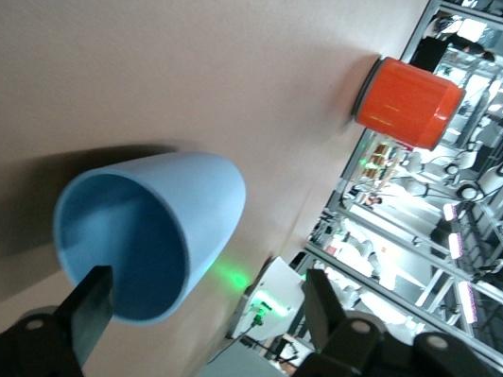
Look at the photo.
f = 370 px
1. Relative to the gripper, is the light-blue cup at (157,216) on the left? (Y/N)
Y.
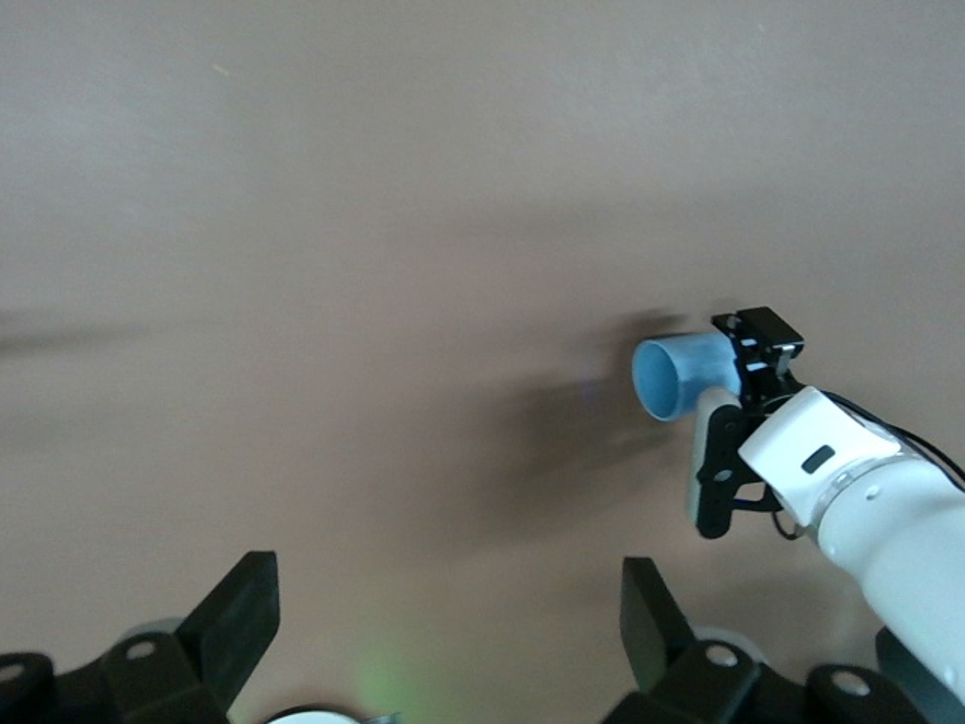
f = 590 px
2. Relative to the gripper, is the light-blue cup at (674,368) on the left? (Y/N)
N.
